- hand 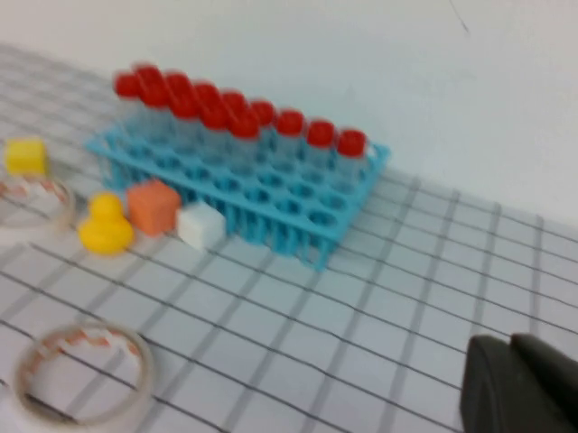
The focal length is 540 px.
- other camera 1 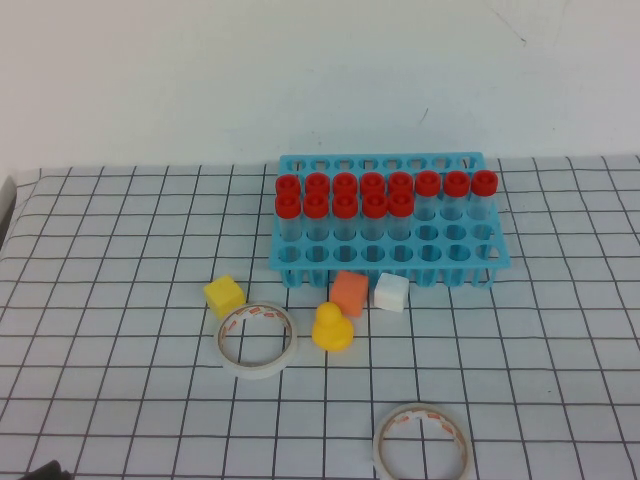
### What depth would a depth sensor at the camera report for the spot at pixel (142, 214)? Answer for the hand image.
The camera is 20.3 inches from the spot at pixel (142, 214).

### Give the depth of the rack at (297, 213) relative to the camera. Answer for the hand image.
It's 20.6 inches away.

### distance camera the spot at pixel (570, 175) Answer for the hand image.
Looks like 24.6 inches.

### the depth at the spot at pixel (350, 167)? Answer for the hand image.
About 20.8 inches from the camera.

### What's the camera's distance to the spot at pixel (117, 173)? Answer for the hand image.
Its depth is about 22.6 inches.

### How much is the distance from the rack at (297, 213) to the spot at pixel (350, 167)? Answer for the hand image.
Around 2.7 inches.

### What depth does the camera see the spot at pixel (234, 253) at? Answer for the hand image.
20.8 inches, roughly.

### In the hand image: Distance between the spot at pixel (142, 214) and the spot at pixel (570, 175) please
Approximately 18.7 inches.

